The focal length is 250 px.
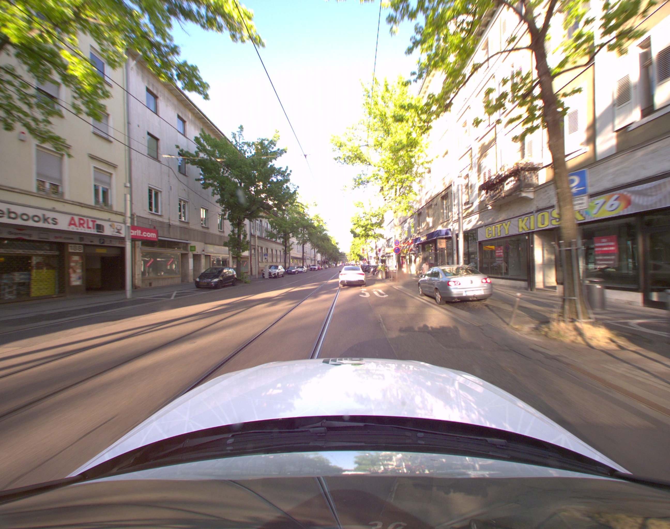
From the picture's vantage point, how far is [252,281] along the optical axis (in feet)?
89.0

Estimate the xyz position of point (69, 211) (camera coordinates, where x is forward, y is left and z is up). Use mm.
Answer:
(13126, 14146, 2635)

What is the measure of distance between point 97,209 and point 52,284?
15.5ft

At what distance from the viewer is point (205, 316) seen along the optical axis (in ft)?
27.2

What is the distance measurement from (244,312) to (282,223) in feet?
105

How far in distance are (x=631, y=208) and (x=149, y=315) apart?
15.5 m

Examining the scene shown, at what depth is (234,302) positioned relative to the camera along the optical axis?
1120 cm

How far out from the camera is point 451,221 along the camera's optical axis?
20651mm

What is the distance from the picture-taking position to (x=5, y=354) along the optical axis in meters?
5.01

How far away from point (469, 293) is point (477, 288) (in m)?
0.31

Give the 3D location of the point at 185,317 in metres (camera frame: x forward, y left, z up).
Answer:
(8.21, 5.06, -1.75)

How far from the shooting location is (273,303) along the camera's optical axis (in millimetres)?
10506

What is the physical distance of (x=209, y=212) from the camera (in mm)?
26452

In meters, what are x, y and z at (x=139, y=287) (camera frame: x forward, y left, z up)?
(17.35, 13.82, -1.68)

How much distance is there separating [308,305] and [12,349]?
7.21 meters

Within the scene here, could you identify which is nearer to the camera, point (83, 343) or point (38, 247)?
point (83, 343)

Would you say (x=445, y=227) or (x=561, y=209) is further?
(x=445, y=227)

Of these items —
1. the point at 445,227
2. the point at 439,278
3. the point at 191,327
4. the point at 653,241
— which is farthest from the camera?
the point at 445,227

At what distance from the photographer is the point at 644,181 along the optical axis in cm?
686

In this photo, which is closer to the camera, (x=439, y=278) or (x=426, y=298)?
(x=439, y=278)

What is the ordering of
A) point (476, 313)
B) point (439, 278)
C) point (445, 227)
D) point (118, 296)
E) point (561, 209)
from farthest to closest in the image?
point (445, 227) → point (118, 296) → point (439, 278) → point (476, 313) → point (561, 209)

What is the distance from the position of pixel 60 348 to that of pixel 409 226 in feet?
111

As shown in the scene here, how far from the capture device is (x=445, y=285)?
9.05 metres
